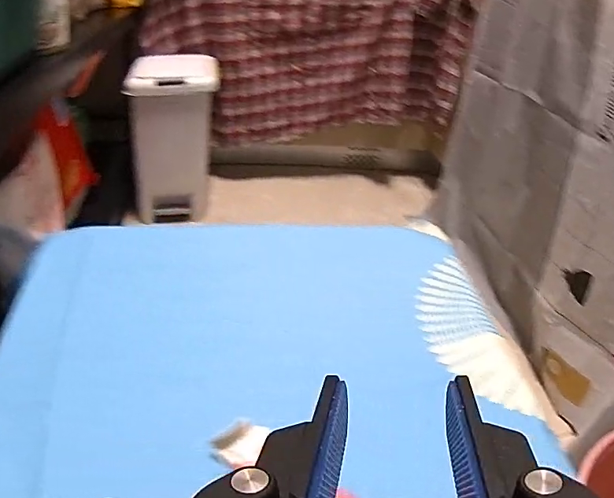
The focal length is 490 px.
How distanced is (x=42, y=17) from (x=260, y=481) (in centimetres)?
68.8

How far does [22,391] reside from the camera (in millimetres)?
331

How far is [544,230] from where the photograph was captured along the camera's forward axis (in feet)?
2.52

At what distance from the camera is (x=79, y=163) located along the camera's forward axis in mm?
849

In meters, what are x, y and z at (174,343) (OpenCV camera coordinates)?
(-0.115, 0.078, 0.397)

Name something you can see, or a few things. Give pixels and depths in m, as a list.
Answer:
- plaid cloth (311, 7): 1.064 m
- white scrap (237, 440): 0.302 m
- white pedal bin (171, 134): 0.987 m
- blue-topped table (179, 323): 0.416 m

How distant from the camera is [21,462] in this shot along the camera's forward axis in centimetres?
28.0

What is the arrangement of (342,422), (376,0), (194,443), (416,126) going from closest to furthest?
(342,422) < (194,443) < (376,0) < (416,126)

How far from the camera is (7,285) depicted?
1.837 ft

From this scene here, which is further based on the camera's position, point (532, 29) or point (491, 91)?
point (491, 91)

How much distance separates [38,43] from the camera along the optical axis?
1.822ft

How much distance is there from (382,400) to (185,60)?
36.68 inches

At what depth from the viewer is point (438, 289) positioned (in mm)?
490

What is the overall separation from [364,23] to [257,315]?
0.92 metres

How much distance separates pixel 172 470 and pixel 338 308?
0.22 metres

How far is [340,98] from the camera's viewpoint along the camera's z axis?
1204 millimetres

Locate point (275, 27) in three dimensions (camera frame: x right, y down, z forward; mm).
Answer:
(-94, -529, 1082)

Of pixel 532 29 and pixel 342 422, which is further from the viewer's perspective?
pixel 532 29
